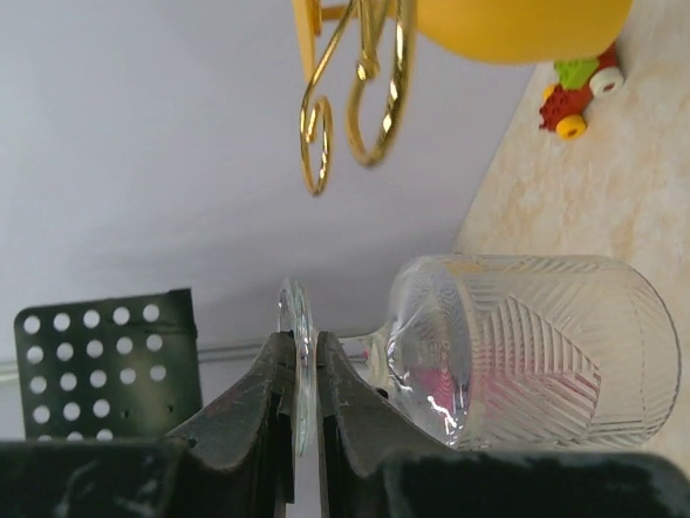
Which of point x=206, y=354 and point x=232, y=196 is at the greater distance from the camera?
point x=206, y=354
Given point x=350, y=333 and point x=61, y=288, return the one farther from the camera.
point x=350, y=333
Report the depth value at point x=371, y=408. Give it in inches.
3.5
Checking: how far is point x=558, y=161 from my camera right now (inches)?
23.7
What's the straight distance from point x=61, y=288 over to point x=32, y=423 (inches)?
8.7
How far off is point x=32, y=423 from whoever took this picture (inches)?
27.1
